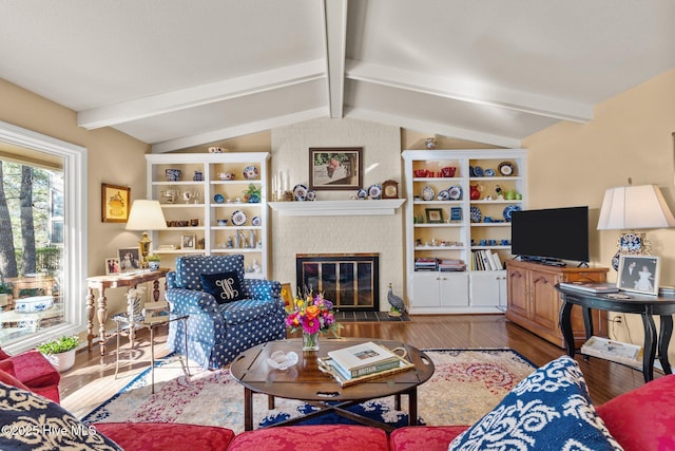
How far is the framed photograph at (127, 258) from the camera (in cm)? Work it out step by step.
Opposite edges: (128, 247), (128, 271)
Real size ~ 28.2 cm
Apparent size = 271 - 247 = 24 px
Focal length ~ 330 px
Distance from the camera = focal length * real size / apparent size = 330 * 28.2 / 24 = 387.8 cm
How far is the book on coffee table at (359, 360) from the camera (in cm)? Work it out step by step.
Opposite edges: (335, 368), (394, 353)
Real size ~ 33.4 cm
Apparent size = sqrt((394 - 335)**2 + (368 - 353)**2) = 61 px
Distance from the camera = focal length * real size / apparent size = 330 * 33.4 / 61 = 180.7 cm
